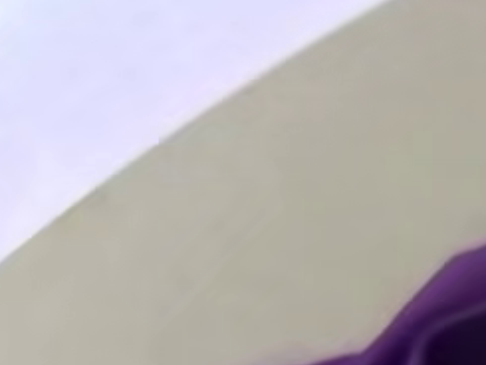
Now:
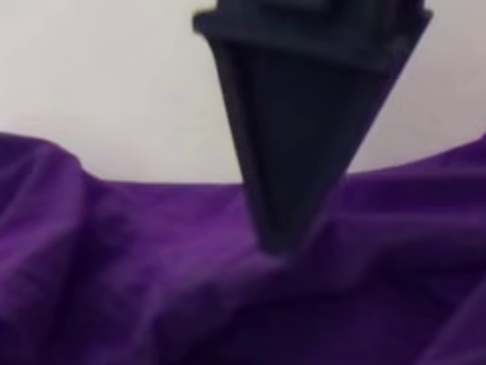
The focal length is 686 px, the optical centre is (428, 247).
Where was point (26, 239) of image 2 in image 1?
out of view
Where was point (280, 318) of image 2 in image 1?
out of view
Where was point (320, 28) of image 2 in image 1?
out of view
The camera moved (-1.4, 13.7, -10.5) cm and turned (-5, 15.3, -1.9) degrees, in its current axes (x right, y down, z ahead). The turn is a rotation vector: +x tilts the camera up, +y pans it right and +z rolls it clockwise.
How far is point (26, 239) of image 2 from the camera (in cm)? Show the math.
Match in image 1: out of view, so can't triangulate
Depth by eye ≈ 24.1 cm
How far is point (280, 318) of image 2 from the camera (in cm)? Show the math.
Match in image 1: out of view, so can't triangulate
Depth by eye ≈ 25.8 cm
